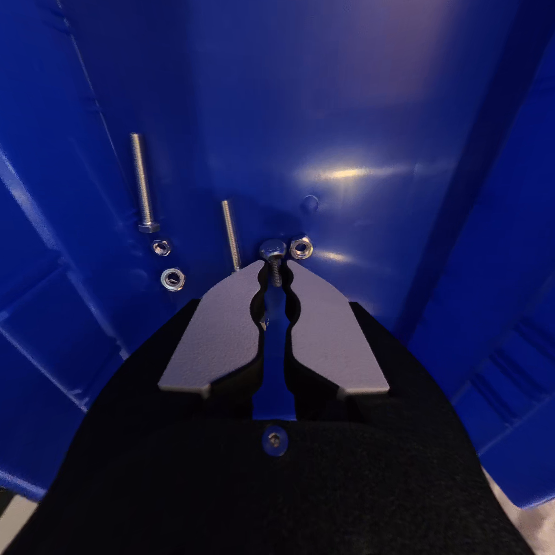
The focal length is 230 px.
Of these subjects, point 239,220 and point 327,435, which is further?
point 239,220

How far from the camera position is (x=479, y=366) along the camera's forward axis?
13.5cm

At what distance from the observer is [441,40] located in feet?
0.30

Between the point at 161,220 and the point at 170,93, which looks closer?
the point at 170,93

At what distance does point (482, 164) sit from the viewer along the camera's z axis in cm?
11.8

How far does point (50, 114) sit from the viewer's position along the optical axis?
0.08 m

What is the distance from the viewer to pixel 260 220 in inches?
5.13

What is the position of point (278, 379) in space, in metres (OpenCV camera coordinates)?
(0.001, 0.080, 0.182)

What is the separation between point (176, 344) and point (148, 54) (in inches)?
4.36

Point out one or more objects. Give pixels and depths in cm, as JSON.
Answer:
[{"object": "short bolt", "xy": [274, 264], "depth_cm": 13.4}, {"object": "blue bin", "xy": [330, 90], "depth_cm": 10.0}]

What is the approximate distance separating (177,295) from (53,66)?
0.11 m

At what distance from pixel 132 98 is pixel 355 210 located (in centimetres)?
11.5

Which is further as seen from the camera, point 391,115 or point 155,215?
point 155,215

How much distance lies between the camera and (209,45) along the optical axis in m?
0.09

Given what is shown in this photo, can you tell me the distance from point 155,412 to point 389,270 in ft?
0.48

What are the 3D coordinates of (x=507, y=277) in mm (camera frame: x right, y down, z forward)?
(114, 0, 115)

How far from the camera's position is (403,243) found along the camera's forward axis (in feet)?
0.47

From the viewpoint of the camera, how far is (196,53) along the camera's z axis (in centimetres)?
9.1
